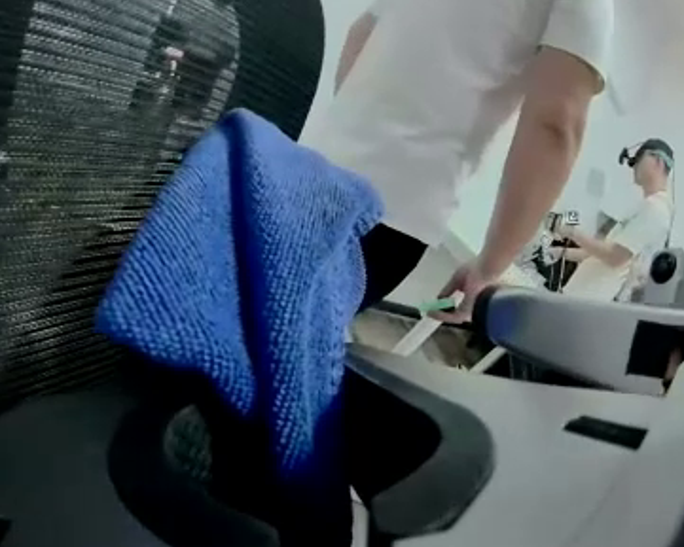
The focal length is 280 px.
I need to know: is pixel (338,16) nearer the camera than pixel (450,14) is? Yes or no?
No.
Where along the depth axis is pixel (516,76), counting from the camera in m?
0.355
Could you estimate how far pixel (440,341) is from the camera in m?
2.058
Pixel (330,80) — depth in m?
0.988
